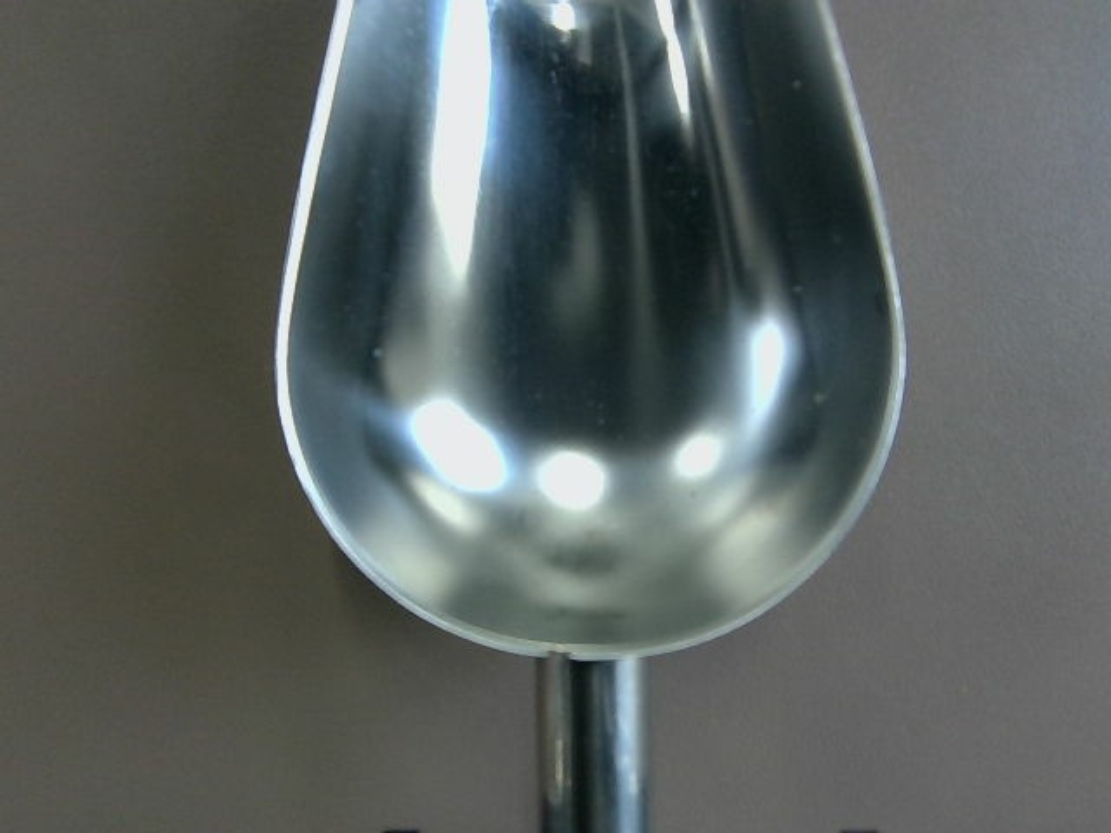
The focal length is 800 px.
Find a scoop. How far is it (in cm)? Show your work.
Location: (592, 320)
Edge pixels: (282, 416), (896, 416)
Size in pixels = 896 - 282 = 614 px
True size: about 11.0 cm
Depth = focal length * true size / size in pixels = 800 * 11.0 / 614 = 14.3 cm
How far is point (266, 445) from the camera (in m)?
0.174
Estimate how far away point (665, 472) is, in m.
0.151
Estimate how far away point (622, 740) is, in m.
0.172
